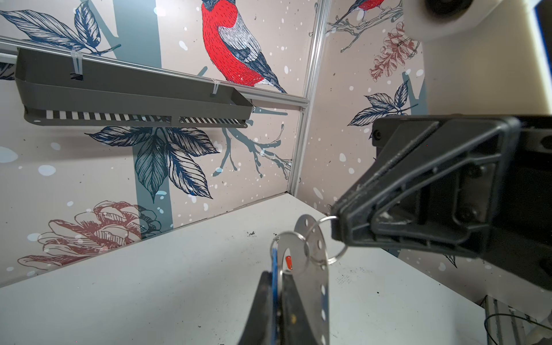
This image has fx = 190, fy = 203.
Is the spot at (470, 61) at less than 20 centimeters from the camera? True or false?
True
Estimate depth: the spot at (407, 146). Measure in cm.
10.0 centimeters
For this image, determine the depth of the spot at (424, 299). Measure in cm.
50.4 centimeters
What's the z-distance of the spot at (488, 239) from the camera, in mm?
97 millimeters
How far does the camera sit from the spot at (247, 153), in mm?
774 millimeters
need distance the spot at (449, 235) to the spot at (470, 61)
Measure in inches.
3.3 inches
